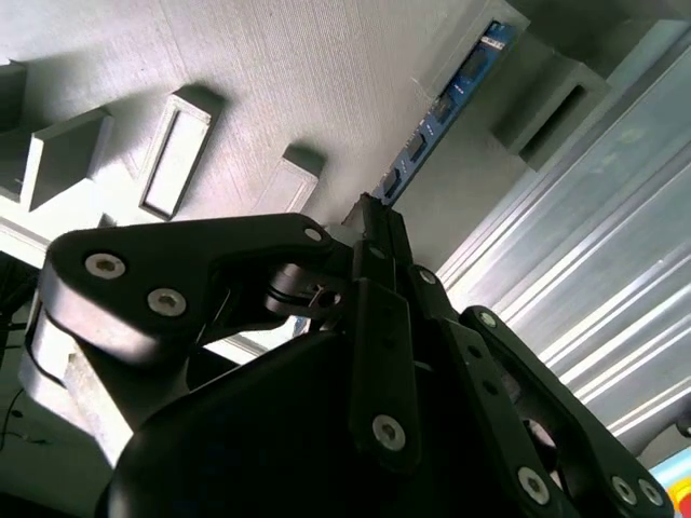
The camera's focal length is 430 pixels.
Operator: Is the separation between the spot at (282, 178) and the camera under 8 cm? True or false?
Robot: false
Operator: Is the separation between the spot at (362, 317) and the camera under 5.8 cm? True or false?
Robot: false
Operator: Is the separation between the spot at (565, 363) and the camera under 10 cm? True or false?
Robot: false
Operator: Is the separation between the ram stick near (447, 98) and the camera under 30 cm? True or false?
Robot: true
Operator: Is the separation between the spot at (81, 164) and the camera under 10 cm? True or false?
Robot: false
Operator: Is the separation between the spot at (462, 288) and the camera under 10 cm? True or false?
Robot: false
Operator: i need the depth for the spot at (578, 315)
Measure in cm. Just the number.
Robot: 22.4
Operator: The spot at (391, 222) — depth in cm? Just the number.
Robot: 15.4
